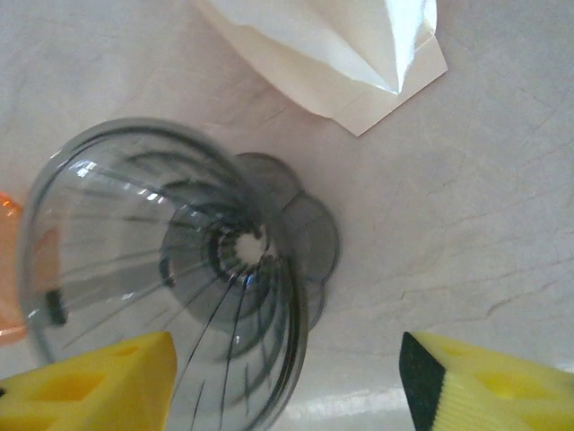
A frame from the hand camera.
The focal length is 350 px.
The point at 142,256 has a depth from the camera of 15.0 cm.
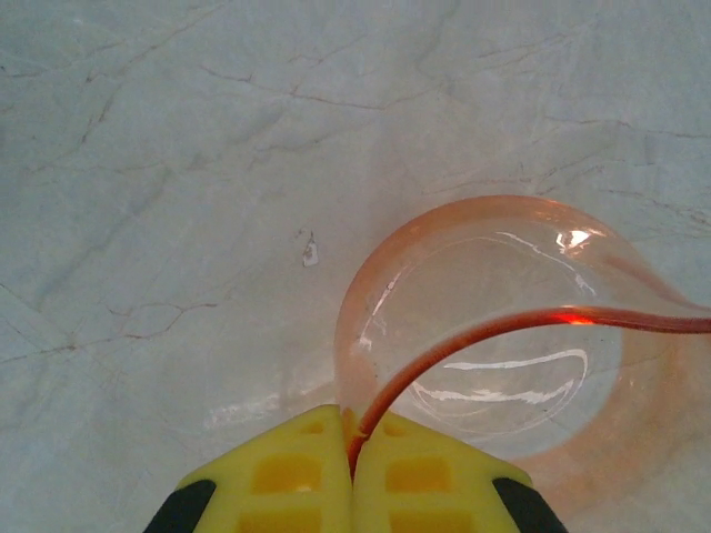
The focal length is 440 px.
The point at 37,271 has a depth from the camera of 14.4 cm.
